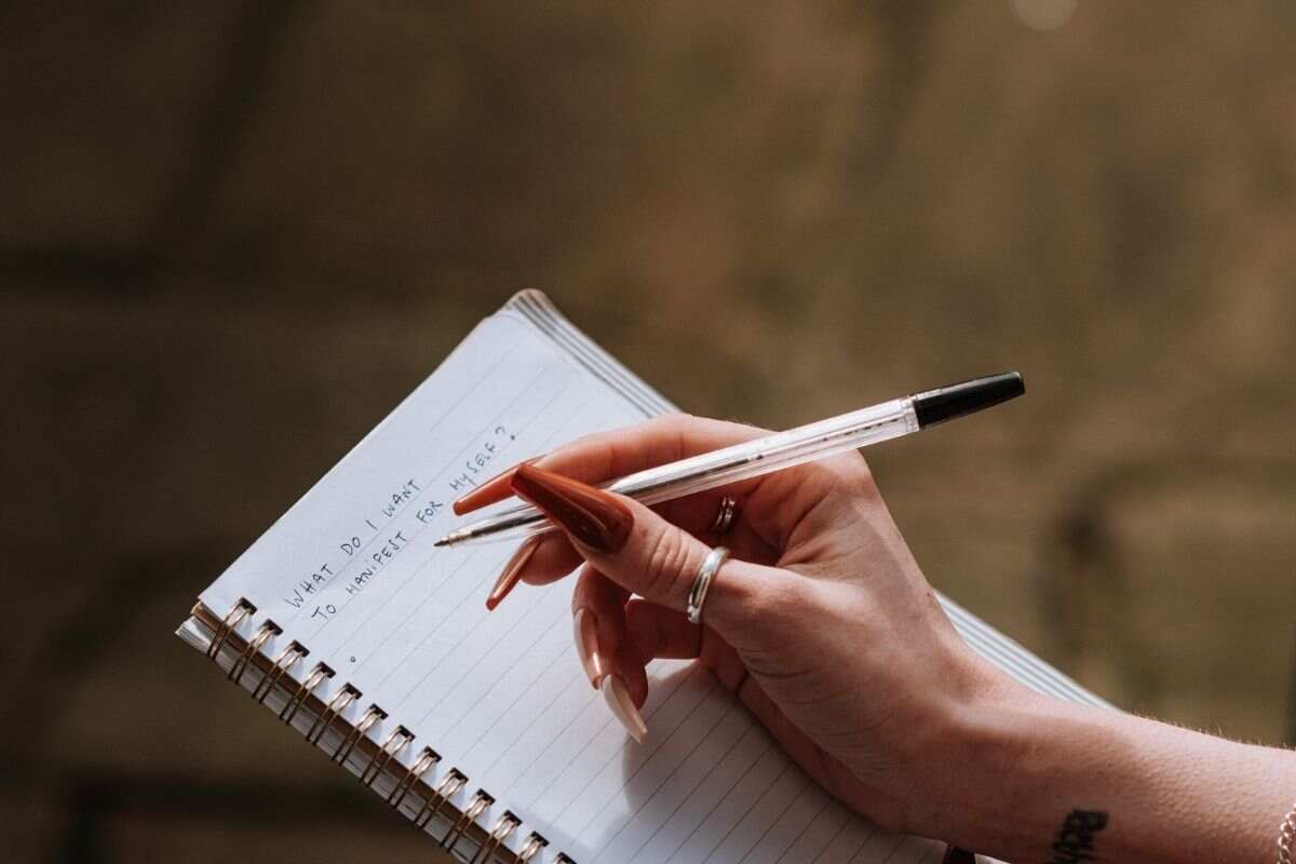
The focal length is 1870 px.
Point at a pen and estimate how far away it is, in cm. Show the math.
Position in the image: (767, 455)
Edge pixels: (435, 543), (1022, 382)
Size in the image = sqrt((1022 - 435)^2 + (543 - 382)^2) = 609 px
Real size: about 14.6 cm
Distance = focal length * real size / size in the image = 1870 * 14.6 / 609 = 44.8 cm
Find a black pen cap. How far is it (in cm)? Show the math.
Position in the image: (966, 397)
Edge pixels: (914, 413), (1023, 381)
Size in the image = sqrt((1023 - 914)^2 + (413 - 381)^2) = 114 px
Real size: about 2.7 cm
Distance = focal length * real size / size in the image = 1870 * 2.7 / 114 = 44.3 cm
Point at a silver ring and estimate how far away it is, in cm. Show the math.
Position in the image: (704, 583)
Edge pixels: (689, 622), (719, 547)
Size in the image = sqrt((719 - 689)^2 + (622 - 547)^2) = 81 px
Real size: about 1.9 cm
Distance = focal length * real size / size in the image = 1870 * 1.9 / 81 = 43.9 cm
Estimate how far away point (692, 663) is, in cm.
47.2
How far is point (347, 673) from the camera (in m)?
0.455
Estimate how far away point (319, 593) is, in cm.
46.1
